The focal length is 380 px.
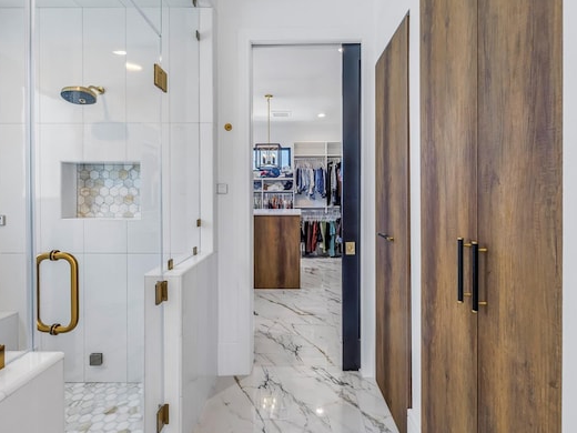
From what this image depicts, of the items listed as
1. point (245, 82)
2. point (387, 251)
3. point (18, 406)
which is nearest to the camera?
point (18, 406)

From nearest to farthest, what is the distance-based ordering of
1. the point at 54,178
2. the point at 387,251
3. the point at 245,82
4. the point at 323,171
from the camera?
the point at 54,178 < the point at 387,251 < the point at 245,82 < the point at 323,171

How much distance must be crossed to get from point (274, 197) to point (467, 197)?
23.6ft

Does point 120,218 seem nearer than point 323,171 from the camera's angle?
Yes

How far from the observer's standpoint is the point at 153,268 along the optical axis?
1650 mm

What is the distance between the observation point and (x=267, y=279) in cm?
506

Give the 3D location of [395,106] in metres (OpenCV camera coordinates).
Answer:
(0.56, -0.58, 1.98)

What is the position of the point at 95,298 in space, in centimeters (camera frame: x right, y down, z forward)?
(-72, 31, 142)

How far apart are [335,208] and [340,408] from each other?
6.26 metres

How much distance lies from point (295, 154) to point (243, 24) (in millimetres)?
5840

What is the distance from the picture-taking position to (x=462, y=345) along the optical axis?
3.96 feet

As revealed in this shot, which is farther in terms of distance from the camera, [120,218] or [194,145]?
[194,145]

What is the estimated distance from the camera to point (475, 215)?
111cm

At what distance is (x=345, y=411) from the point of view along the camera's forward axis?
2158mm

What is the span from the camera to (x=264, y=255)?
5.07 meters

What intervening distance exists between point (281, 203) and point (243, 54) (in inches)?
226

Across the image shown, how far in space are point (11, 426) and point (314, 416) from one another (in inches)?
65.7

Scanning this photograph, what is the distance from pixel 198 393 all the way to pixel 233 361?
0.59m

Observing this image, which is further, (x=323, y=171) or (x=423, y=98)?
(x=323, y=171)

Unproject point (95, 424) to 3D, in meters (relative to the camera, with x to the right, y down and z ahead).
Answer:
(-0.70, 0.76, 1.38)

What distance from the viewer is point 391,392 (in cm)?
211

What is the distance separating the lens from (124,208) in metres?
1.54

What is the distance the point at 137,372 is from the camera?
156cm
